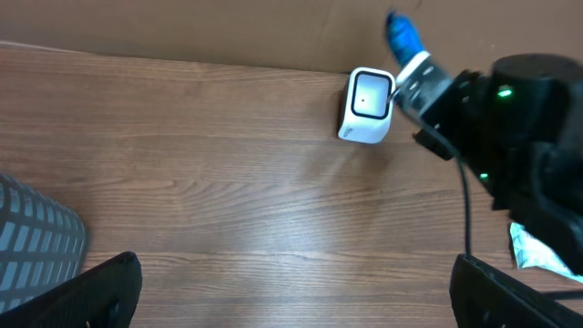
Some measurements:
**Which side of the fingers is the grey basket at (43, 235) on, and how far over?**
284 millimeters left

**Distance the end effector must still advance to draw level with the grey basket?**
Approximately 191 millimeters

